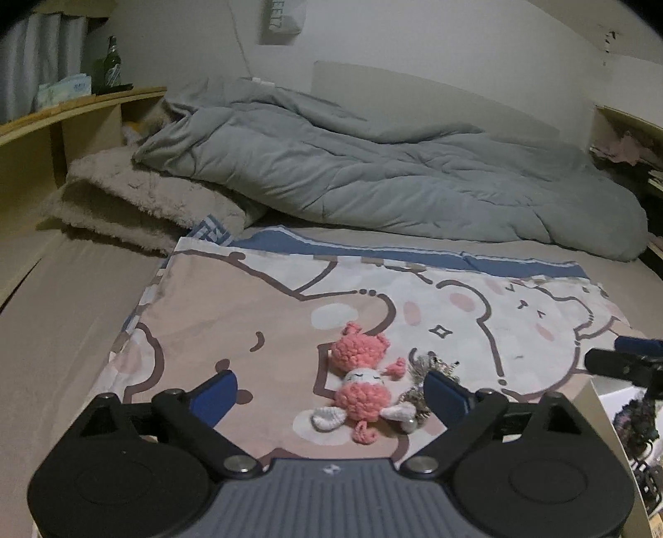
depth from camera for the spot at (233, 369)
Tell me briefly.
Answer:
Close to 33.8 centimetres.
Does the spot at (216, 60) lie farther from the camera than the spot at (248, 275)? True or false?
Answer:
true
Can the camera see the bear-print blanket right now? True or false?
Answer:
true
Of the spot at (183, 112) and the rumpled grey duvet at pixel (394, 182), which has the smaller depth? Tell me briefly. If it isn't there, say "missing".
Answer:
The spot at (183, 112), by the look of it.
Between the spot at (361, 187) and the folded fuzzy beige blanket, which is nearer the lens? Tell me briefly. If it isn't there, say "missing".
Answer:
The folded fuzzy beige blanket is nearer.
